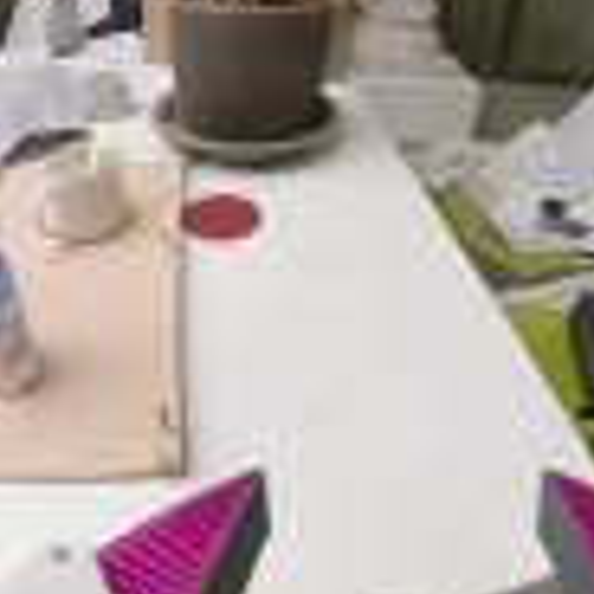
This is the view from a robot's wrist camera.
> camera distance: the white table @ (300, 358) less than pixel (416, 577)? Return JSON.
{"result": false}
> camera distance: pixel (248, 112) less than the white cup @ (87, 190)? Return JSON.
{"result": false}
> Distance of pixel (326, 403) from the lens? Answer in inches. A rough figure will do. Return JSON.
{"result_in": 18}
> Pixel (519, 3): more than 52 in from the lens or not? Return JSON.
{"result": true}
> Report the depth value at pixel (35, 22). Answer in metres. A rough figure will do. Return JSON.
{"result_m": 1.77}
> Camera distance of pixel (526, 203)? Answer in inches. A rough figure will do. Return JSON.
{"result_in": 48}
